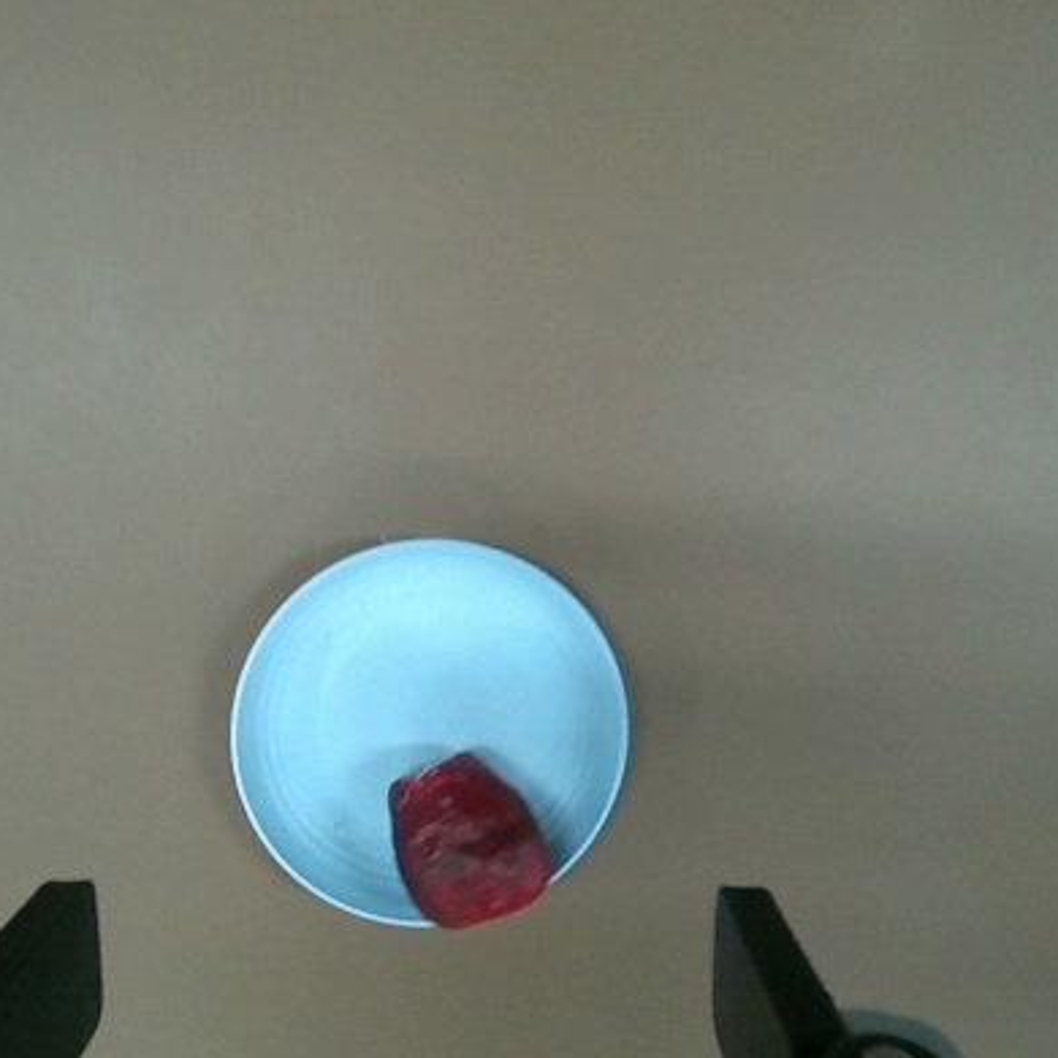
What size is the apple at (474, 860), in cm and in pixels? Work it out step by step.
Real size ≈ 7.9 cm
Endpoints: (432, 765), (500, 919)
Apparent size = sqrt((500 - 432)^2 + (919 - 765)^2) = 168 px
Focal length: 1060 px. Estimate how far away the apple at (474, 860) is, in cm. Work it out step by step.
Distance = focal length * real size / apparent size = 1060 * 7.9 / 168 = 49.8 cm
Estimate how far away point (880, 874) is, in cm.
58.3
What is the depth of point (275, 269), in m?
0.521
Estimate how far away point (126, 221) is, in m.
0.512
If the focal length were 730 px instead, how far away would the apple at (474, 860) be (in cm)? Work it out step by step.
Distance = focal length * real size / apparent size = 730 * 7.9 / 168 = 34.3 cm
